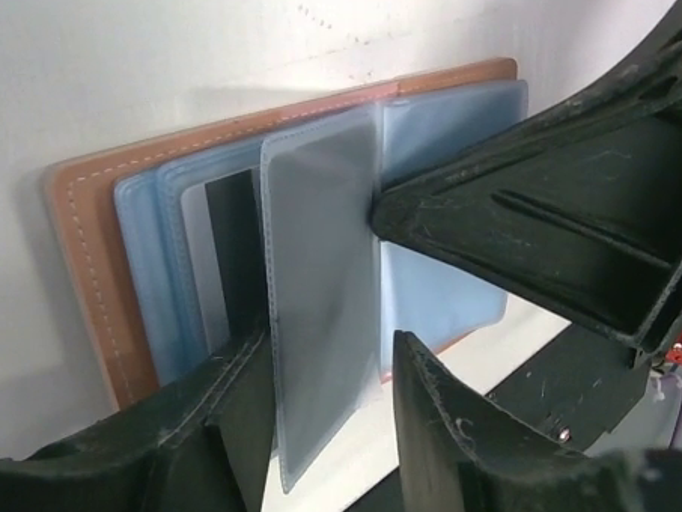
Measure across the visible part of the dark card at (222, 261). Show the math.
True size ≈ 1.8 cm
Endpoints: (193, 267), (263, 254)
Size in pixels = sqrt((263 - 193)^2 + (267 - 254)^2) = 71 px
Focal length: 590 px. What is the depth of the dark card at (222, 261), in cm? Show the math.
Distance from the camera = focal length * true size / size in pixels = 590 * 1.8 / 71 = 15.0 cm
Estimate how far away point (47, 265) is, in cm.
12.2
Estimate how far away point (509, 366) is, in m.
0.29
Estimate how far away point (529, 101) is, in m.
0.22
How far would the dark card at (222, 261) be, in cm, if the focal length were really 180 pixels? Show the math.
Distance from the camera = focal length * true size / size in pixels = 180 * 1.8 / 71 = 4.6 cm
